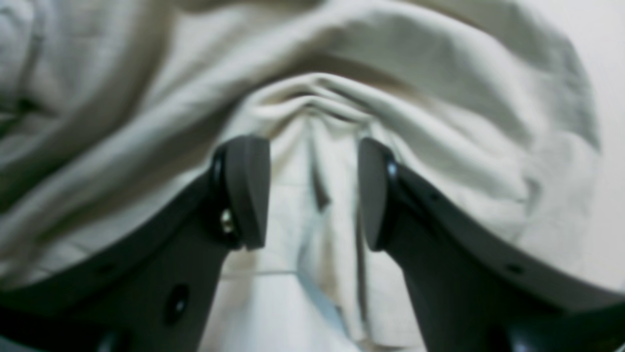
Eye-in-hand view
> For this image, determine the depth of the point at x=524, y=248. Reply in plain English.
Roughly 22.1cm.
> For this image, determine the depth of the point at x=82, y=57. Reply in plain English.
Roughly 16.1cm.
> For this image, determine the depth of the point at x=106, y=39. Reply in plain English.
Roughly 16.0cm.
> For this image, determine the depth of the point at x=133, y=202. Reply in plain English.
Roughly 18.1cm.
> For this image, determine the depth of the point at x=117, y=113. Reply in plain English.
Roughly 17.2cm.
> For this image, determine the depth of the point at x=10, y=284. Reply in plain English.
Roughly 16.9cm.
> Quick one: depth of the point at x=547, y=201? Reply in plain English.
The depth is 22.0cm.
